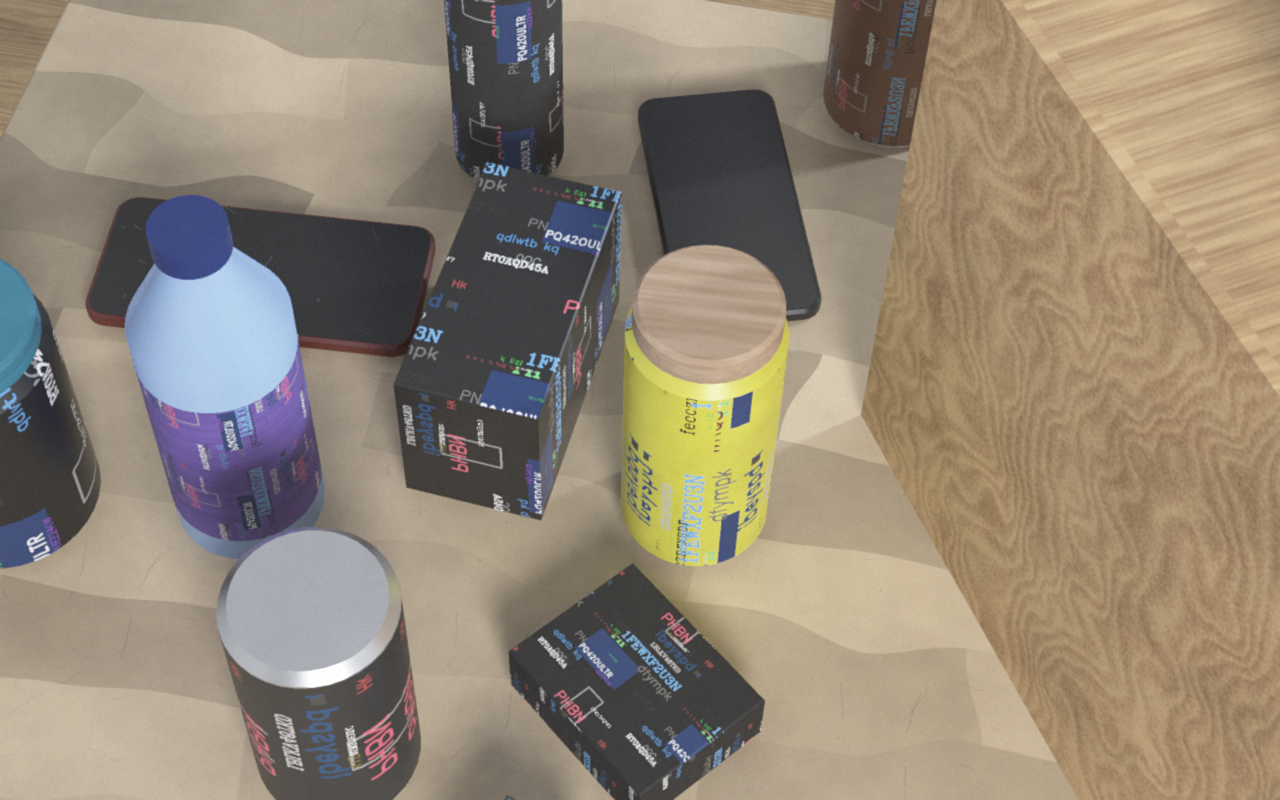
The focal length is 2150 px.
farther item, the box at [510, 341] vs point [690, 130] ... point [690, 130]
farther item, the can at [321, 666] vs point [1256, 497] ... can at [321, 666]
farther item, point [316, 337] vs the jar at [701, 403] ... point [316, 337]
